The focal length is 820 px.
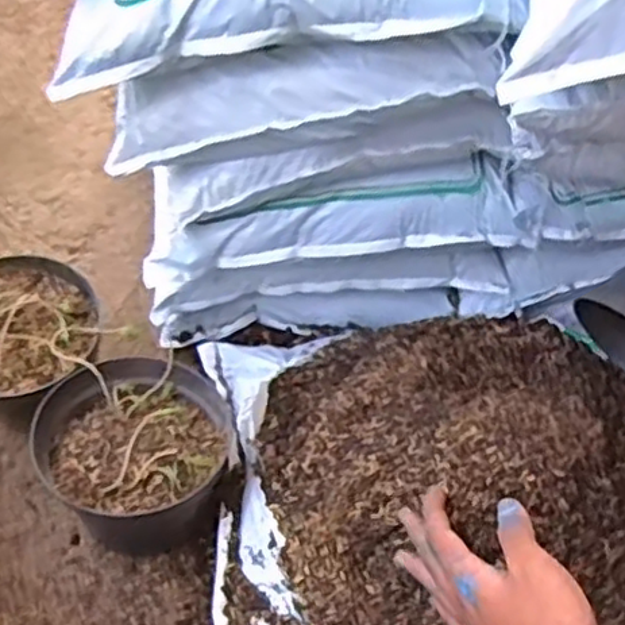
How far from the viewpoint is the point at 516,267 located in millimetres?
788

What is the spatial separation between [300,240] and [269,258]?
3.2 cm

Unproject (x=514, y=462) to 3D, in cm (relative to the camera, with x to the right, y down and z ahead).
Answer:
(13.6, 10.2, 54.4)

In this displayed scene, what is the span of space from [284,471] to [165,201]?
0.24m

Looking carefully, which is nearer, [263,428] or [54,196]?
[263,428]

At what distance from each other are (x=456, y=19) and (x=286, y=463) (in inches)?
13.11

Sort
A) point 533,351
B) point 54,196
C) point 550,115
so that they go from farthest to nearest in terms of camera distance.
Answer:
point 54,196 → point 533,351 → point 550,115

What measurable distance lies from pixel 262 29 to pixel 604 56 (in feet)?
0.71

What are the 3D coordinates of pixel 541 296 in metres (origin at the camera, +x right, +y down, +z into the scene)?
(0.218, -0.011, 0.795)

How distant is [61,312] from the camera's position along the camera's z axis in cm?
73.3

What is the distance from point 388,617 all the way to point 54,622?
28.9 centimetres

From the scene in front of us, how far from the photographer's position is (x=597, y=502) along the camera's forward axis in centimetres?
56.3

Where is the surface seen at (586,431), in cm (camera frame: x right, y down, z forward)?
(20.4, 9.0, 60.6)

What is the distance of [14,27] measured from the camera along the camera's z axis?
1.11m

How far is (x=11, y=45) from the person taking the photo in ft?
3.59

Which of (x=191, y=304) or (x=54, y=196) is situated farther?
(x=54, y=196)

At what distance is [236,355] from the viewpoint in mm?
779

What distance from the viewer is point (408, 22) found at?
0.56 meters

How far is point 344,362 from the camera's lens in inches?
27.91

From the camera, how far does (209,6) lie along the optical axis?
556mm

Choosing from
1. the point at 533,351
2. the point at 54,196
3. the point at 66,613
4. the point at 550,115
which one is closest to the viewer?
the point at 550,115

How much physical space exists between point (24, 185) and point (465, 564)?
27.32 inches
